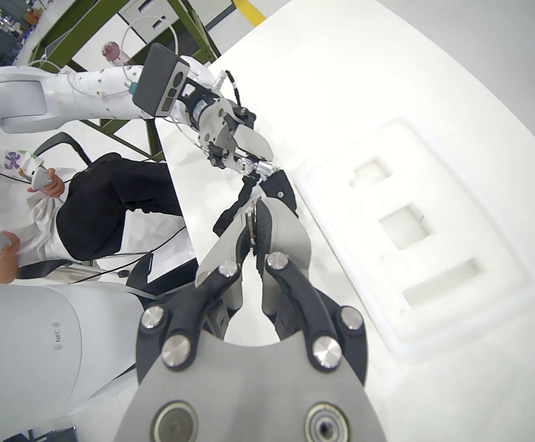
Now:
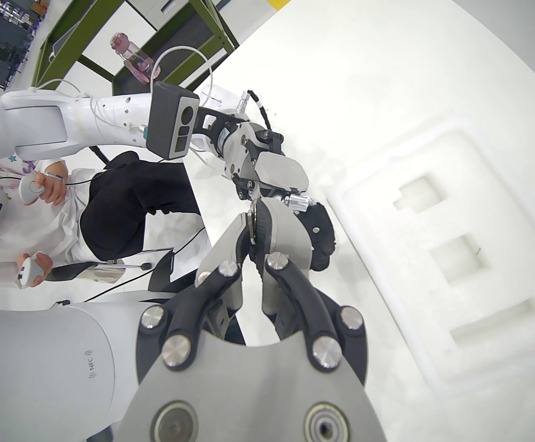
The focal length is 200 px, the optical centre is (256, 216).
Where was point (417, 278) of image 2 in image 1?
[370, 245]
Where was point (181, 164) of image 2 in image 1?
[163, 161]
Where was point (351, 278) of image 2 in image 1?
[316, 254]
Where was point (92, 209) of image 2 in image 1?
[70, 205]
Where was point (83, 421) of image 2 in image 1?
[45, 394]
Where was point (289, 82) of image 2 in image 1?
[263, 86]
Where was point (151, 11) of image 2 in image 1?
[143, 27]
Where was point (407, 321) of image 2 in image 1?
[363, 284]
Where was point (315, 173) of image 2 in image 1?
[284, 162]
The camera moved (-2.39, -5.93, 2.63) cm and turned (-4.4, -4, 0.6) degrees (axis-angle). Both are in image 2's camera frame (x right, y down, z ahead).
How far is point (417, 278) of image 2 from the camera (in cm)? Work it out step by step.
Same point in image 1: (370, 245)
Lens distortion: too large to triangulate
Estimated depth: about 23.8 cm
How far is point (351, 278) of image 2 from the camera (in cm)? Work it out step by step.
Same point in image 1: (316, 254)
Lens distortion: small
Without the rotation = (316, 254) rotated by (4.4, 4, -0.6) degrees = (331, 238)
Shift in y = 238 - 278 = -40 px
Pixels from centre = 238 - 216 = 22 px
Depth = (focal length * move down - pixels from centre * move ahead) / shift = (200 * (-5.93) - 22 * 2.63) / (-40) = (-1186 - 57.86) / (-40) = -1243.86 / (-40) = 31.1 cm
